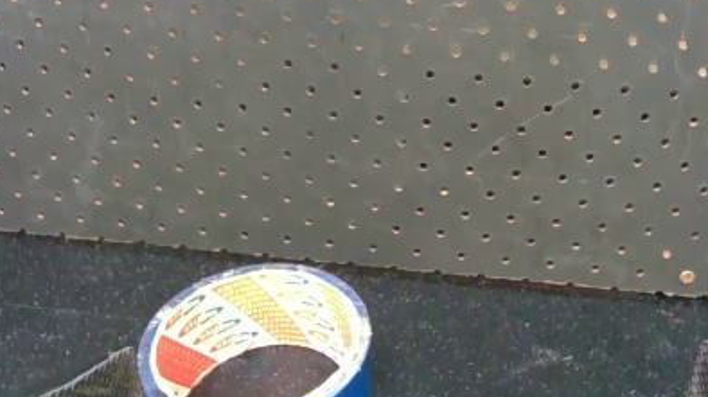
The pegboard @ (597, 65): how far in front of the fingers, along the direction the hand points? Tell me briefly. Still 22.5 centimetres.
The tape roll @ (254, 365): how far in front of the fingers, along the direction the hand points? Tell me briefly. Still 13.3 centimetres.
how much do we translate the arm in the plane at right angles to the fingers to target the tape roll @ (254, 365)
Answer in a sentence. Move 8.2 centimetres to the left and 14.4 centimetres down.
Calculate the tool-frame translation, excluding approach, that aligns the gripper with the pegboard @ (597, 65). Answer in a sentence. In the gripper's frame, pointing the fingers straight at the pegboard @ (597, 65) calls for a shift of 8.9 centimetres to the right and 2.2 centimetres down.
